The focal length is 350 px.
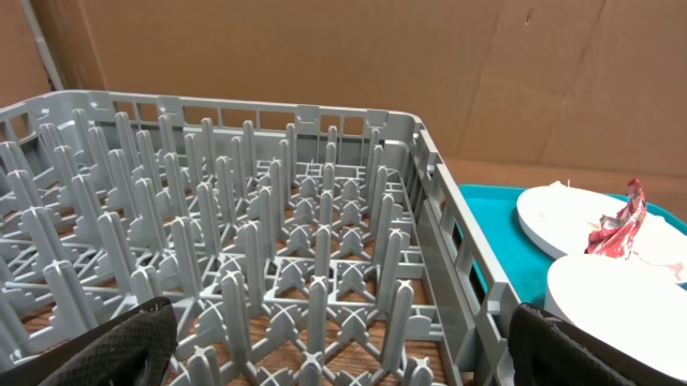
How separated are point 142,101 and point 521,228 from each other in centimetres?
51.4

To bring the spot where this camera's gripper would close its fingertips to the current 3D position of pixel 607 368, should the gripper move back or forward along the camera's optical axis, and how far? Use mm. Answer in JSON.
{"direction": "back", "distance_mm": 33}

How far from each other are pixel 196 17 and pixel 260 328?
48.9 centimetres

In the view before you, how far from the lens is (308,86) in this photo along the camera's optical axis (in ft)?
1.88

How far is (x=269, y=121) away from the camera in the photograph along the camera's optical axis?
0.49m

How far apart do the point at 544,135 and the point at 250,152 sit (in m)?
0.48

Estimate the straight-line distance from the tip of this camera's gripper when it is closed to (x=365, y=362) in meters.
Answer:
0.18

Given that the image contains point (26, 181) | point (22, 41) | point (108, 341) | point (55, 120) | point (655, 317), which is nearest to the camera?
point (108, 341)

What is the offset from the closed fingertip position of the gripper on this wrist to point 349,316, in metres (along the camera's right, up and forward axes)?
(0.004, -0.059, 0.166)

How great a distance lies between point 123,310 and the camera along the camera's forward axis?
0.25 meters

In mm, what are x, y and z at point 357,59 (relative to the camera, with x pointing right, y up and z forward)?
(21, 210, 544)

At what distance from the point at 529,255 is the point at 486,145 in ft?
0.88

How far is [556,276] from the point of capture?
28.7cm

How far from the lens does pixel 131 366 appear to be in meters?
0.08

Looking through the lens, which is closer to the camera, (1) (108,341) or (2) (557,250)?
(1) (108,341)

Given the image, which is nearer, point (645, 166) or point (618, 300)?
point (618, 300)

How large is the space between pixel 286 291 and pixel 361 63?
1.264 ft

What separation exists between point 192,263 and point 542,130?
568 mm

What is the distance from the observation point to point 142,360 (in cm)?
8.0

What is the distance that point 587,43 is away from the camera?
50.9 cm

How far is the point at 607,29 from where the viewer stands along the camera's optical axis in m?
0.50

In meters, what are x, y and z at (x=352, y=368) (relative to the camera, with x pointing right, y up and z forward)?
(0.006, -0.127, 0.252)

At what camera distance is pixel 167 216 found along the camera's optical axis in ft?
1.22

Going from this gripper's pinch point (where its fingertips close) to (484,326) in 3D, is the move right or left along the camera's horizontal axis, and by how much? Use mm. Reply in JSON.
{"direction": "right", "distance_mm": 86}

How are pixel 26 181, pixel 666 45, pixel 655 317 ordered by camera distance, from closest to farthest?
pixel 655 317 < pixel 26 181 < pixel 666 45

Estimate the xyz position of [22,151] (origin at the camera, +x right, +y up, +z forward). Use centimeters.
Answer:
(-33.7, 4.4, 36.0)

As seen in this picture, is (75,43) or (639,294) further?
(75,43)
